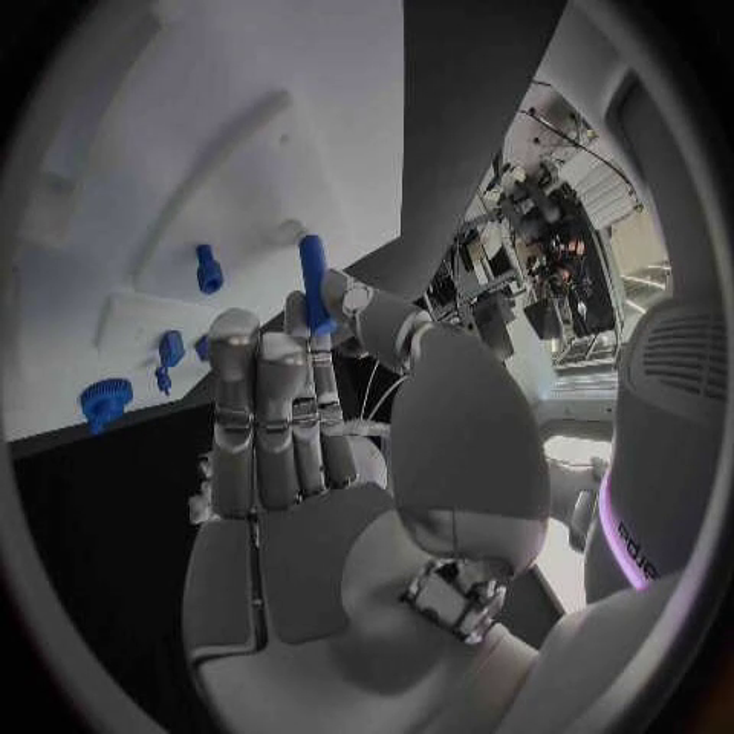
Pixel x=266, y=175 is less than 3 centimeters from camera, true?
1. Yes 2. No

2

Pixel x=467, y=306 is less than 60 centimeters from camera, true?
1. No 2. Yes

1

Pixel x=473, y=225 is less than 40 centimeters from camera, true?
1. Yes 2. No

2

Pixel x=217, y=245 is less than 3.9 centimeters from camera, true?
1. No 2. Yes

1

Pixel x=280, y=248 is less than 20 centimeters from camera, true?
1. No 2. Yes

2

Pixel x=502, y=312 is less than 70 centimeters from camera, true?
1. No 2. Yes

1

